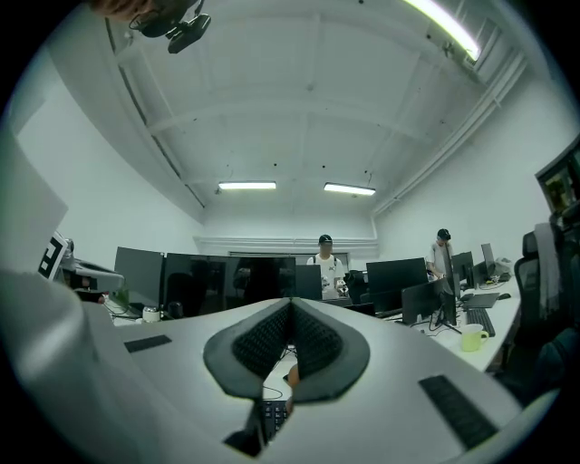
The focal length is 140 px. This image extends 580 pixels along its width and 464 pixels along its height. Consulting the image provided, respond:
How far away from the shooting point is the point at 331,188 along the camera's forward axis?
2703mm

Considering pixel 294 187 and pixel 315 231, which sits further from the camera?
pixel 315 231

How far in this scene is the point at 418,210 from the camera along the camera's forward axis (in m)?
2.391

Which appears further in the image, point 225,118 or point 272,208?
point 272,208

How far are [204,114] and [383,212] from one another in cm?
477.1

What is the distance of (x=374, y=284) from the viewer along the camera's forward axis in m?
0.878

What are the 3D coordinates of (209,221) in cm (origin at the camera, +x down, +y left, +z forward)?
(-27.3, 248.5, 379.3)

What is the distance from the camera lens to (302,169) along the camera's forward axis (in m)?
2.980

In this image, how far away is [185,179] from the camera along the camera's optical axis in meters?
2.833

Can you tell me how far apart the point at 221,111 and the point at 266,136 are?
2.957 ft

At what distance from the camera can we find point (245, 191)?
359.4cm

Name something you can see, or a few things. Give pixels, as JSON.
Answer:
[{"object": "keyboard", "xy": [271, 416]}]

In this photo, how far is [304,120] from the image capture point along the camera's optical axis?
1.929 metres

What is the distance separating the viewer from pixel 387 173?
289.0cm

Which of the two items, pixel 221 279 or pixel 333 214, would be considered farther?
pixel 333 214

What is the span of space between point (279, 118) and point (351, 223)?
322.3 centimetres

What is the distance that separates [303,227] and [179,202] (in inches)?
128.98

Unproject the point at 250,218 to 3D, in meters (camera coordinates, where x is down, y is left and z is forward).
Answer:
(-0.336, 1.184, 3.830)
